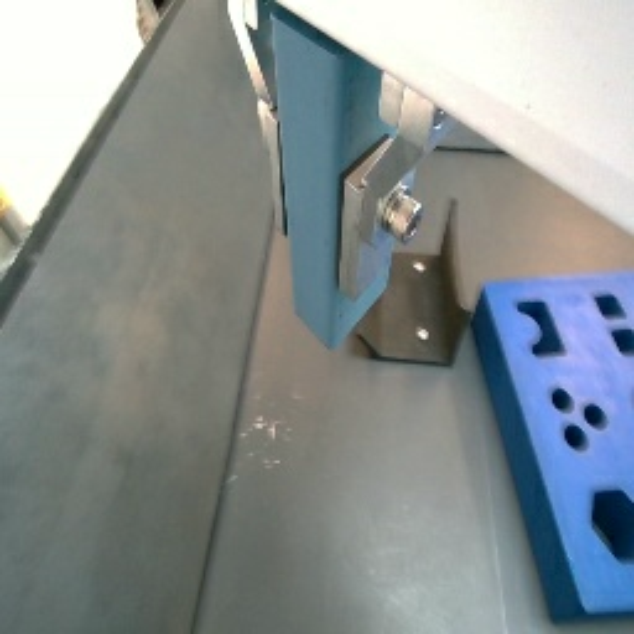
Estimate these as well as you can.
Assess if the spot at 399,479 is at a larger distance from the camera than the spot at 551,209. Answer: nope
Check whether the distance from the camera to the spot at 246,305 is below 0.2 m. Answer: nope
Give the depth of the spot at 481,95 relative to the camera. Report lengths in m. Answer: 0.063 m
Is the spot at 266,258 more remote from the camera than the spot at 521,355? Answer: yep
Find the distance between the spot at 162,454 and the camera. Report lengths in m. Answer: 0.332 m
